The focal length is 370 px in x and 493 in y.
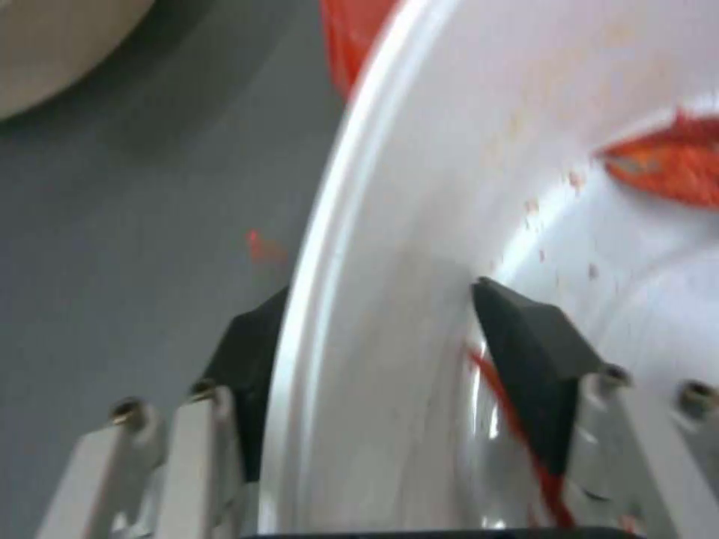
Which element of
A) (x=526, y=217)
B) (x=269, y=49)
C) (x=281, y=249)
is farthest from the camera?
(x=269, y=49)

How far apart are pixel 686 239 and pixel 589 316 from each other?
45mm

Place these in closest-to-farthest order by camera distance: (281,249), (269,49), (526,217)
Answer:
(526,217) → (281,249) → (269,49)

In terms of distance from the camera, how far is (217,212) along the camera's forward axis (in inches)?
6.43

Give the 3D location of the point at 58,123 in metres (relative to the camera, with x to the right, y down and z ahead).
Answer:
(-0.145, -0.054, 0.174)

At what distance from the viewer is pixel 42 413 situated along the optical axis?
14.0 cm

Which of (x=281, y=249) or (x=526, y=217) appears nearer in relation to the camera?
(x=526, y=217)

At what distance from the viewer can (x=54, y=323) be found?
14.9cm

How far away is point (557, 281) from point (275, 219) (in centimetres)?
11.7

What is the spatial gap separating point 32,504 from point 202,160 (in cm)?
11.9

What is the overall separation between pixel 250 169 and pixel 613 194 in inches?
5.99

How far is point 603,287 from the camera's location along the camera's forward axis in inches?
5.34

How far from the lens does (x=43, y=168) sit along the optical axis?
0.167 meters

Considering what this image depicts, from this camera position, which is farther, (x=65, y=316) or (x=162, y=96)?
(x=162, y=96)

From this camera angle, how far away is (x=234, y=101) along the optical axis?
0.179 meters

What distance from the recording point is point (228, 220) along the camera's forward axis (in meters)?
0.162

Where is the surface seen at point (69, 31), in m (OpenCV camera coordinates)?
(-0.115, -0.071, 0.143)

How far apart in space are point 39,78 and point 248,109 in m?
0.084

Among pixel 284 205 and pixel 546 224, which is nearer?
pixel 546 224

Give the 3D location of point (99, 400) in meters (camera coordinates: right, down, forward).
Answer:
(-0.102, 0.038, 0.142)

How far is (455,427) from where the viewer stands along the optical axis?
0.129m

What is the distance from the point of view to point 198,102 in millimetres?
178

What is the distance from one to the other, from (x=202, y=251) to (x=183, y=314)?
22 millimetres
